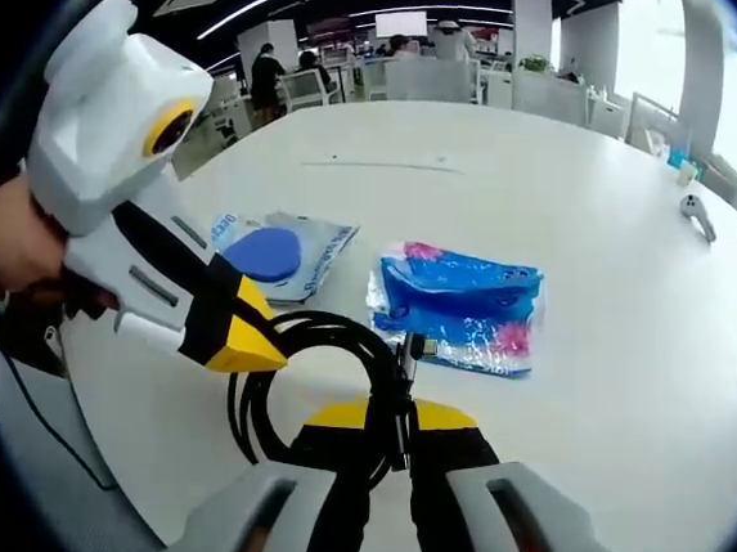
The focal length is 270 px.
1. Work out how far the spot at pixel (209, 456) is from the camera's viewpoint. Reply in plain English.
It's roughly 15.1 cm from the lens.
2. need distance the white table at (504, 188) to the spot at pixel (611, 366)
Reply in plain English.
Close to 27.9 cm.
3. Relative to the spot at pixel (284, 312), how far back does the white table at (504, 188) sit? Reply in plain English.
Roughly 10.0 cm farther from the camera.
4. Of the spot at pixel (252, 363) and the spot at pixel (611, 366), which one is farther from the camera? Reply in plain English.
The spot at pixel (611, 366), it's more distant.
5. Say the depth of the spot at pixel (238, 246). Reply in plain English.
30.7 cm.
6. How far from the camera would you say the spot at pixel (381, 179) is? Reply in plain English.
I'd say 39.1 cm.
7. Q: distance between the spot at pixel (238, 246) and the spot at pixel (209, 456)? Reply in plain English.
Roughly 23.8 cm.
